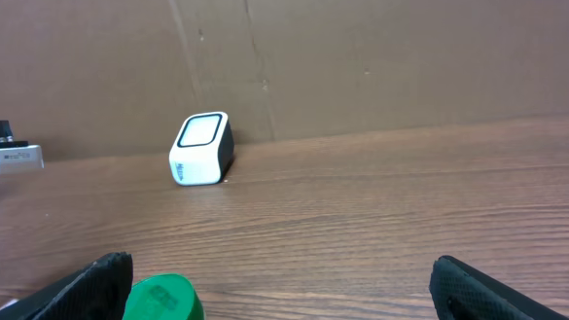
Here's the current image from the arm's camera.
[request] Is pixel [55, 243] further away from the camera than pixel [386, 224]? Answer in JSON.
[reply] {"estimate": true}
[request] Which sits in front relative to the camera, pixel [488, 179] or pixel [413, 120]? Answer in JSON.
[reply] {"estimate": "pixel [488, 179]"}
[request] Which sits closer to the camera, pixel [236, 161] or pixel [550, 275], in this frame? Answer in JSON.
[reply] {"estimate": "pixel [550, 275]"}
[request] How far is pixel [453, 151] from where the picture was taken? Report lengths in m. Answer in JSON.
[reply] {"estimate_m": 0.493}
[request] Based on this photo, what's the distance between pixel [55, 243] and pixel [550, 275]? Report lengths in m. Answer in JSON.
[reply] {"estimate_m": 0.599}
